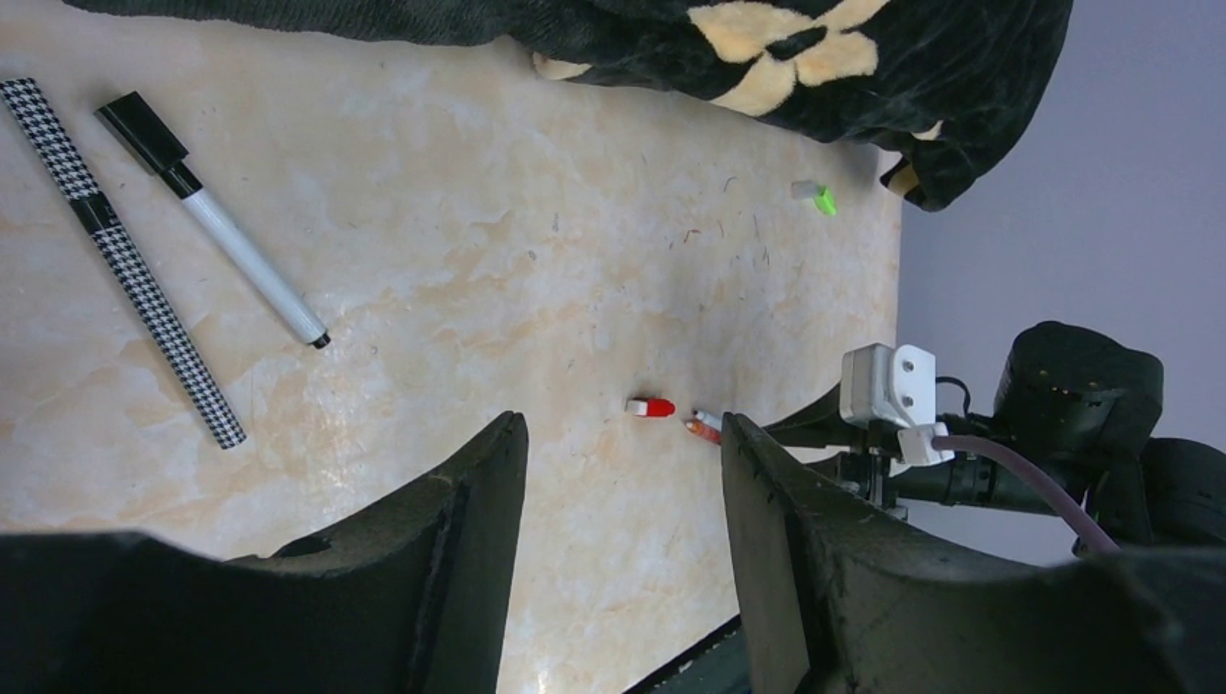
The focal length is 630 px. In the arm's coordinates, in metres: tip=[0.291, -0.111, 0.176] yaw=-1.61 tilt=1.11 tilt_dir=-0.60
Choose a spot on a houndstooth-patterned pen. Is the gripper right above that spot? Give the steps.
Houndstooth-patterned pen: pixel (172, 339)
Where the gripper would land: (333, 389)
Gap right in the picture ~ -0.059 m
Gap up in the picture ~ 0.021 m
Picture right, in the arm's axes = (cos(yaw), sin(yaw)) = (cos(-1.61), sin(-1.61)) = (-0.039, -0.999)
Picture up, in the arm's axes = (-sin(yaw), cos(yaw)) = (0.999, -0.039)
Move = gap right * picture right + gap up * picture up = -0.059 * (-0.039, -0.999) + 0.021 * (0.999, -0.039) = (0.023, 0.058) m
Goal = tip + move = (0.291, -0.111) + (0.023, 0.058) = (0.314, -0.053) m
Distance to move = sqrt(0.023**2 + 0.058**2) = 0.062 m
Lined up (within 0.02 m)? 0.062 >= 0.02, so no
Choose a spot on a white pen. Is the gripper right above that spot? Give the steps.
White pen: pixel (133, 123)
Where the gripper would land: (333, 389)
Gap right in the picture ~ -0.072 m
Gap up in the picture ~ 0.090 m
Picture right, in the arm's axes = (cos(yaw), sin(yaw)) = (cos(-1.61), sin(-1.61)) = (-0.039, -0.999)
Picture up, in the arm's axes = (-sin(yaw), cos(yaw)) = (0.999, -0.039)
Move = gap right * picture right + gap up * picture up = -0.072 * (-0.039, -0.999) + 0.090 * (0.999, -0.039) = (0.093, 0.068) m
Goal = tip + move = (0.291, -0.111) + (0.093, 0.068) = (0.384, -0.043) m
Distance to move = sqrt(0.093**2 + 0.068**2) = 0.115 m
Lined up (within 0.02 m)? 0.115 >= 0.02, so no
